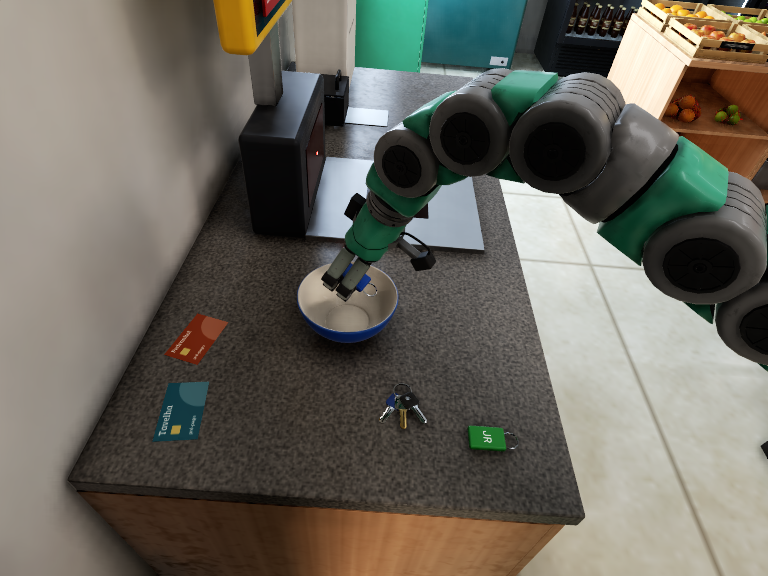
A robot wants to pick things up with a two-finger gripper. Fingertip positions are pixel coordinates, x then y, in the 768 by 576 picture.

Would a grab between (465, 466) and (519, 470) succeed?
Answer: No

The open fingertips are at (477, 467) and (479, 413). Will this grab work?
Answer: Yes

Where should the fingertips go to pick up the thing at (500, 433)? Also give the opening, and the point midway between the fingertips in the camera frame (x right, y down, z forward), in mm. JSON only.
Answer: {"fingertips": [[485, 422], [488, 459]], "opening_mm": 52, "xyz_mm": [134, 199, 603]}

